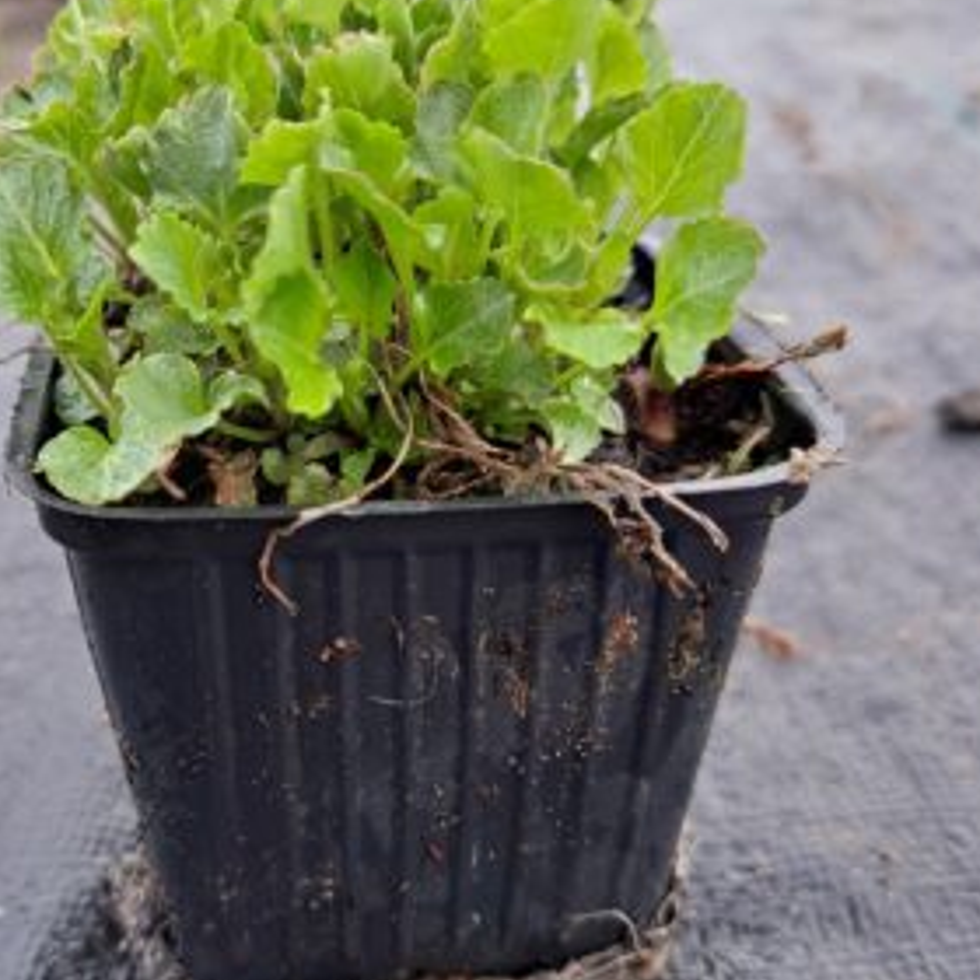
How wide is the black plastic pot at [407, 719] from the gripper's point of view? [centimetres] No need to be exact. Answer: I'd put it at 7 cm.
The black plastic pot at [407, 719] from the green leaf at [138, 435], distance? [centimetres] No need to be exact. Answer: approx 5 cm
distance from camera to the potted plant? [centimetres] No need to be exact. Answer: Somewhere near 24 cm.
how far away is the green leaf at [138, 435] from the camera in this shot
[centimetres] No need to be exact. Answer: The depth is 22 cm.
